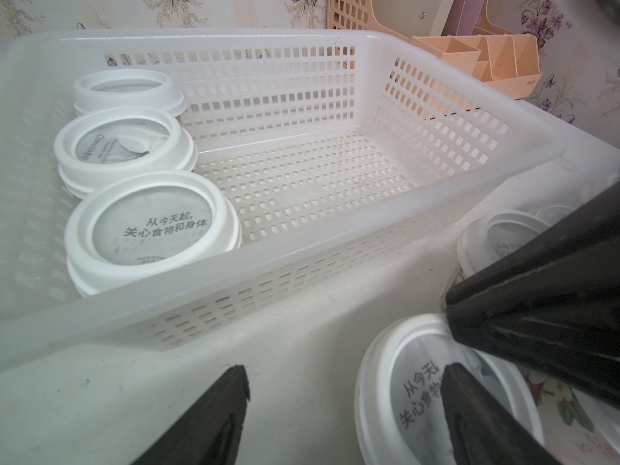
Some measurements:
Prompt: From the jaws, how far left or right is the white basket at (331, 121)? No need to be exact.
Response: left by 18 mm

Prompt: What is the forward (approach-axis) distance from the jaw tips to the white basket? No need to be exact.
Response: 291 mm

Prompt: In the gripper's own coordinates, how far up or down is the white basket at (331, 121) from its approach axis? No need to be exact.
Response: up by 52 mm

